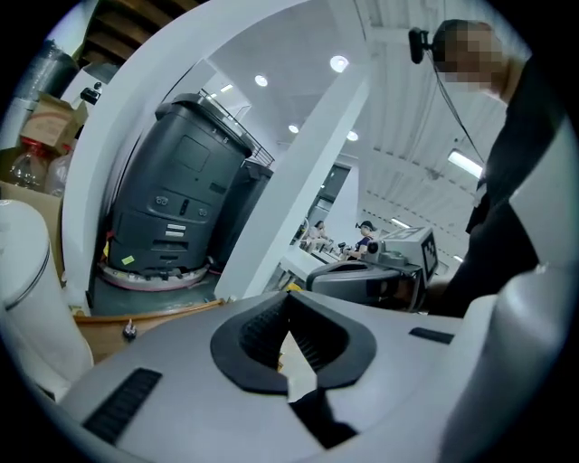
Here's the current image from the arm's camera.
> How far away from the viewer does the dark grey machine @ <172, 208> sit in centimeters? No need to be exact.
54 cm
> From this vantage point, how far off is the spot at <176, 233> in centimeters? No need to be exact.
60 cm
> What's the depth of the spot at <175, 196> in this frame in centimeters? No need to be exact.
53 cm
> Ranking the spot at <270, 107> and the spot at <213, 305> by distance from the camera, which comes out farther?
the spot at <270, 107>
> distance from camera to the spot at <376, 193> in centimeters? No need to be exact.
351 cm
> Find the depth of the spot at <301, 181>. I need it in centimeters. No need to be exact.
72 cm
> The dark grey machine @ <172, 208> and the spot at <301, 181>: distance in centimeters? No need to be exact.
68 cm
